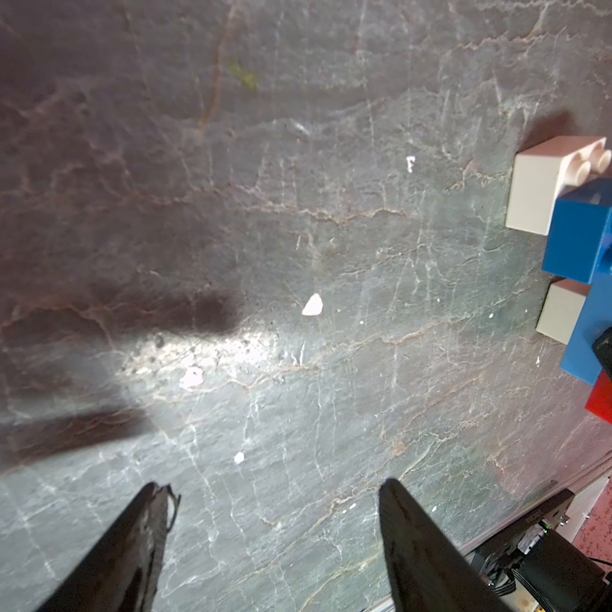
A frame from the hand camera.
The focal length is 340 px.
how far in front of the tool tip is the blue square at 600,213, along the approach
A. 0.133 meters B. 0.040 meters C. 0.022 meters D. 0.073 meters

D

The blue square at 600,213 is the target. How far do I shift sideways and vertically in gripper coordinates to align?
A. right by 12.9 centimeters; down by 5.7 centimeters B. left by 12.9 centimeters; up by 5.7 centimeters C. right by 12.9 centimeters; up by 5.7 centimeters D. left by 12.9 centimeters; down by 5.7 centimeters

C

